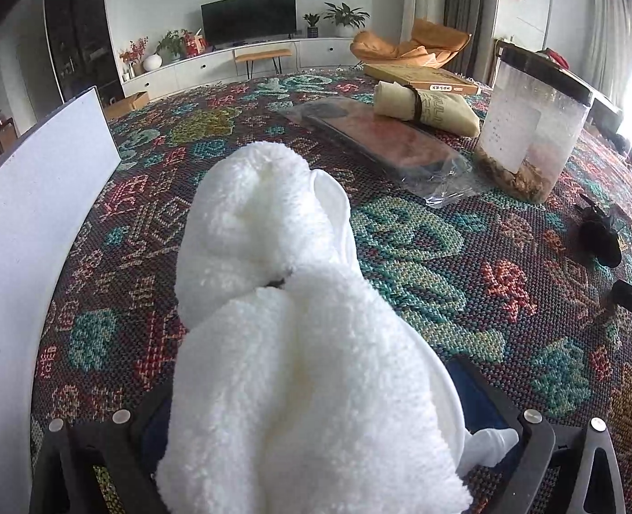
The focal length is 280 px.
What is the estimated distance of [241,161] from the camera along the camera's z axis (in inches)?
3.53

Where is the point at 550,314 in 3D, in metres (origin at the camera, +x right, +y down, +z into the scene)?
(0.138, 0.031, 0.117)

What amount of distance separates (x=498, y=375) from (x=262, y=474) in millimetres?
113

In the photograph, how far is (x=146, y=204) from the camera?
18.7 centimetres

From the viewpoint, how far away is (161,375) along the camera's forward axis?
0.104m

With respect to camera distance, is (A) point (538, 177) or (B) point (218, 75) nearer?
(A) point (538, 177)

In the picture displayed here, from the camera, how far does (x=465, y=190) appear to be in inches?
6.97

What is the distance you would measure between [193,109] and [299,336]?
0.404m

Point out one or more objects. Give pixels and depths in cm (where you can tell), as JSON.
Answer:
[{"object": "white flat board", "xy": [30, 237]}, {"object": "flat box", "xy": [420, 78], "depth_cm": 35.6}]

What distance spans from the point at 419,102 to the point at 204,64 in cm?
267.2

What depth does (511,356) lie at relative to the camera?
4.12 inches

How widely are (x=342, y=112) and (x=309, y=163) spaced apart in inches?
3.58

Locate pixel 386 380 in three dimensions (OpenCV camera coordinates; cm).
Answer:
(1.4, 2.5, 5.0)

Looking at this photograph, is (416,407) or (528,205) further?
(528,205)

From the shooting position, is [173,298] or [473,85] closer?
[173,298]

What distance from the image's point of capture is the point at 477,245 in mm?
152

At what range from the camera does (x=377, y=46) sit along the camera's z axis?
1.568 meters

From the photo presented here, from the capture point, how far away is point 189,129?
10.92 inches
